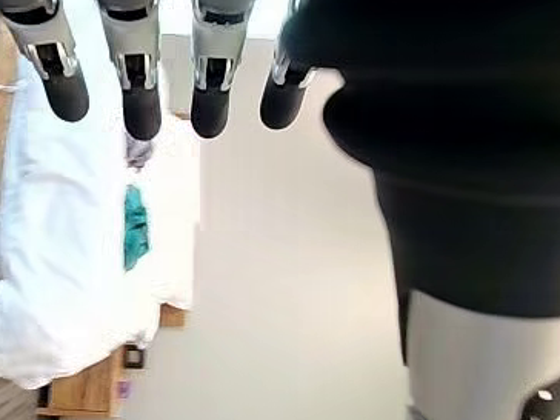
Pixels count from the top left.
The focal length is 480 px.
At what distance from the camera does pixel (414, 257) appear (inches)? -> 3.7
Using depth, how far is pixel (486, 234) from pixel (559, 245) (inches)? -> 0.4
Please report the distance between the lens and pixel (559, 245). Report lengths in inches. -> 3.1
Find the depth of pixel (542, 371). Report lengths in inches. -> 3.9
